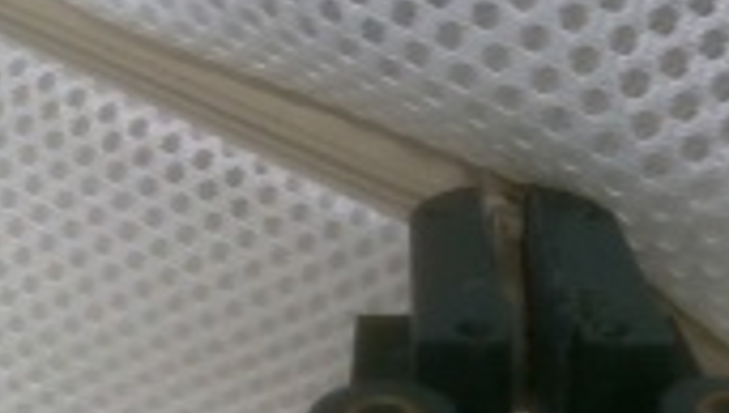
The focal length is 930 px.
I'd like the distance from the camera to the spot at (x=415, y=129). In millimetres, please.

Roughly 106 mm.

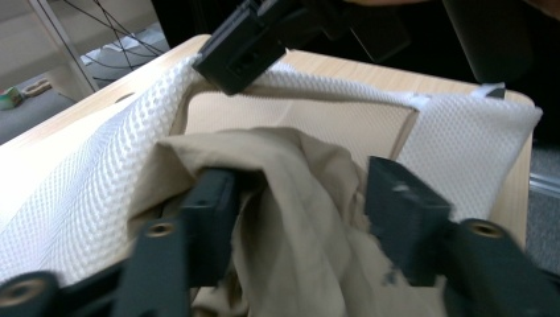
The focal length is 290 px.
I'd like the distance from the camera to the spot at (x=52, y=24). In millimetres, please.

Roughly 1250 mm.

